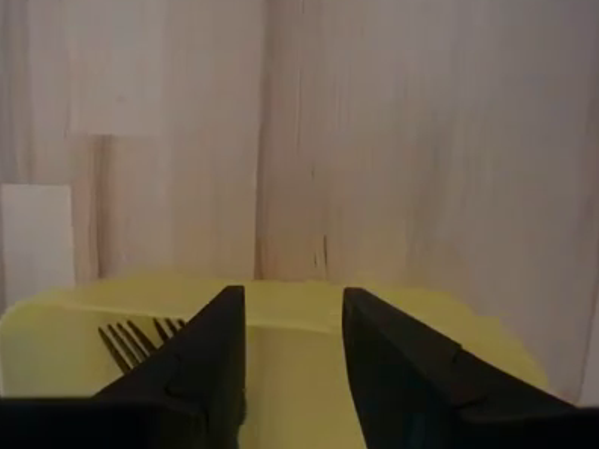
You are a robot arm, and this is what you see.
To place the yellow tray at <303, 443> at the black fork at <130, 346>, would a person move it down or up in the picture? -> Up
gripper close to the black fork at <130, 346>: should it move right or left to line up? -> Left
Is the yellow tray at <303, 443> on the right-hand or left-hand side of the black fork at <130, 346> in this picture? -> Right
